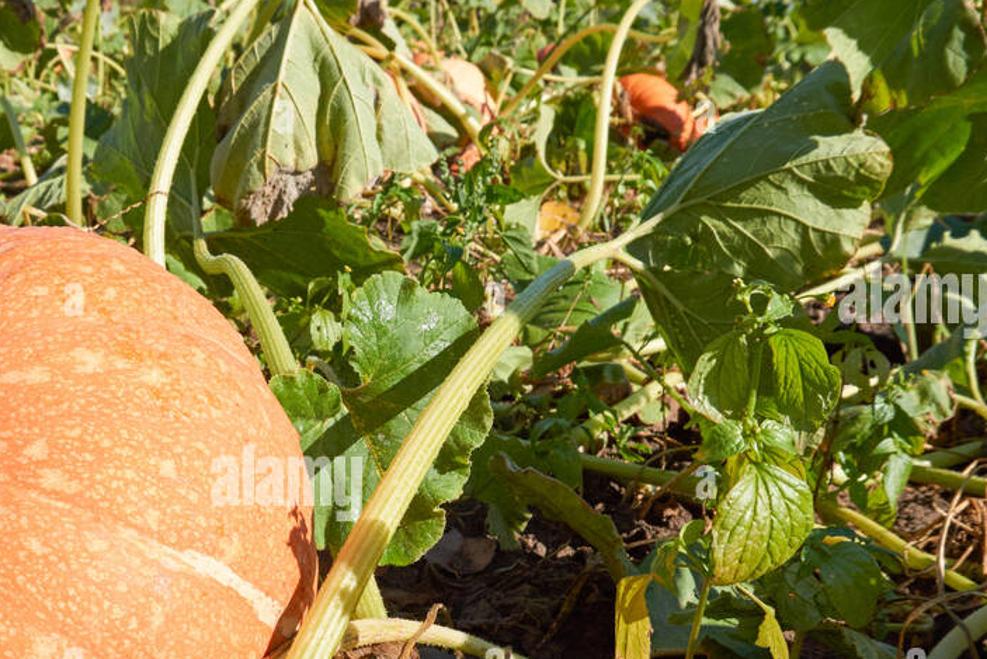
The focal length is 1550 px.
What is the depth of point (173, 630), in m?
0.66
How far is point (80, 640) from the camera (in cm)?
64.3
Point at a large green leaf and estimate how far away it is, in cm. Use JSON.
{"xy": [758, 208], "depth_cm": 81.2}
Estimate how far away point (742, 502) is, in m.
0.60
